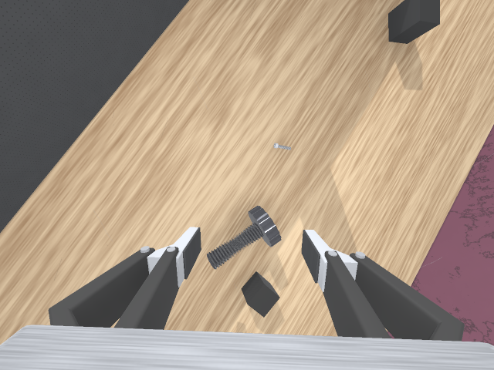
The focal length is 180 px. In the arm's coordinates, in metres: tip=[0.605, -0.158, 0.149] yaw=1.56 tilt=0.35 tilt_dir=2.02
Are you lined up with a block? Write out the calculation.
Block: at (259, 294)
Where the gripper would land: (229, 214)
Error right in the picture ≈ 0.031 m
Error up in the picture ≈ -0.090 m
Picture right, in the arm's axes = (cos(yaw), sin(yaw)) = (cos(1.56), sin(1.56)) = (0.011, 1.000)
Picture up, in the arm's axes = (-sin(yaw), cos(yaw)) = (-1.000, 0.011)
Move = error right × picture right + error up × picture up = 0.031 × (0.011, 1.000) + (-0.090) × (-1.000, 0.011) = (0.090, 0.030) m
Goal = tip + move = (0.605, -0.158) + (0.090, 0.030) = (0.695, -0.128) m
Distance to move = √(0.090² + 0.030²) = 0.095 m
Lined up (within 0.02 m)? 0.095 ≥ 0.02, so no
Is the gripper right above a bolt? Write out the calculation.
Bolt: at (247, 237)
Where the gripper would land: (229, 214)
Error right in the picture ≈ 0.014 m
Error up in the picture ≈ -0.021 m
Picture right, in the arm's axes = (cos(yaw), sin(yaw)) = (cos(1.56), sin(1.56)) = (0.011, 1.000)
Picture up, in the arm's axes = (-sin(yaw), cos(yaw)) = (-1.000, 0.011)
Move = error right × picture right + error up × picture up = 0.014 × (0.011, 1.000) + (-0.021) × (-1.000, 0.011) = (0.021, 0.014) m
Goal = tip + move = (0.605, -0.158) + (0.021, 0.014) = (0.626, -0.144) m
Distance to move = √(0.021² + 0.014²) = 0.025 m
Lined up (within 0.02 m)? 0.025 ≥ 0.02, so no
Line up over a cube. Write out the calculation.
Cube: at (413, 19)
Where the gripper would land: (229, 214)
Error right in the picture ≈ 0.243 m
Error up in the picture ≈ 0.263 m
Picture right, in the arm's axes = (cos(yaw), sin(yaw)) = (cos(1.56), sin(1.56)) = (0.011, 1.000)
Picture up, in the arm's axes = (-sin(yaw), cos(yaw)) = (-1.000, 0.011)
Move = error right × picture right + error up × picture up = 0.243 × (0.011, 1.000) + 0.263 × (-1.000, 0.011) = (-0.260, 0.246) m
Goal = tip + move = (0.605, -0.158) + (-0.260, 0.246) = (0.345, 0.088) m
Distance to move = √((-0.260)² + 0.246²) = 0.358 m
Already lined up (within 0.02 m)? 0.358 ≥ 0.02, so no
